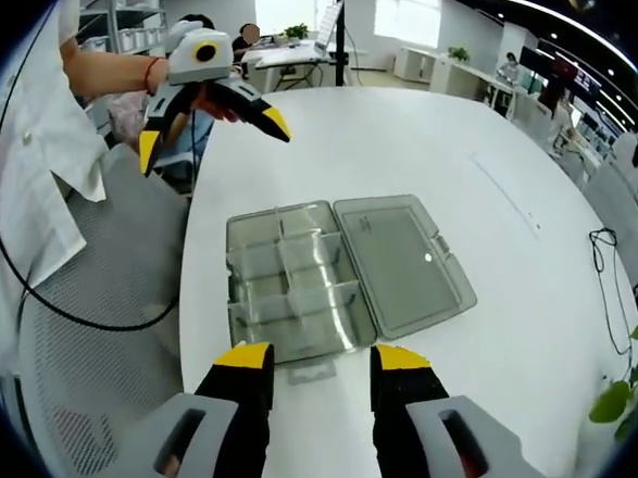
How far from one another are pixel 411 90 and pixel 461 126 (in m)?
0.32

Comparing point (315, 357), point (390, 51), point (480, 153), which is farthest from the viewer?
point (390, 51)

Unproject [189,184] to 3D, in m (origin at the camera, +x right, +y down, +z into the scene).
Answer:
(-0.568, -0.244, 0.879)

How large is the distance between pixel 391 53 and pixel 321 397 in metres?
5.43

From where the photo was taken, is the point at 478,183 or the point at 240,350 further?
the point at 478,183

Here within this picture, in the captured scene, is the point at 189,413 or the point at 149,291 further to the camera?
the point at 149,291

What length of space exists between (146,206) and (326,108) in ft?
1.61

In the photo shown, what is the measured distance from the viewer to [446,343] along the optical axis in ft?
0.63

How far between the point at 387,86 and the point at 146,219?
13.341ft

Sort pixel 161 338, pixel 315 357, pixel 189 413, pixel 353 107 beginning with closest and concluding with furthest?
1. pixel 189 413
2. pixel 315 357
3. pixel 161 338
4. pixel 353 107

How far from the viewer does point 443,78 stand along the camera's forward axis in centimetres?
257.6

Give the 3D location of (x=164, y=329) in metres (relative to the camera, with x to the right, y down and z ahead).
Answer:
(-0.167, 0.096, 0.193)

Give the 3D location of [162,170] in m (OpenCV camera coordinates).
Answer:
(-0.755, -0.337, 0.888)

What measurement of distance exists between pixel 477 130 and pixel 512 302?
0.57 meters

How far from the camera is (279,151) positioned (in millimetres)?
398

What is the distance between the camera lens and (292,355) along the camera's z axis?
19.0cm

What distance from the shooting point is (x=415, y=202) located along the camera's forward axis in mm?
271

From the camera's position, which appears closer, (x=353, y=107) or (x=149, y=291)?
(x=149, y=291)

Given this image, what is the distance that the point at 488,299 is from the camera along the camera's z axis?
0.22m

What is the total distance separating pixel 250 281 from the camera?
0.785 feet

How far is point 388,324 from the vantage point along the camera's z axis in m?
0.18

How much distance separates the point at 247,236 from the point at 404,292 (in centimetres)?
18.0

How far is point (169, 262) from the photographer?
24.6cm
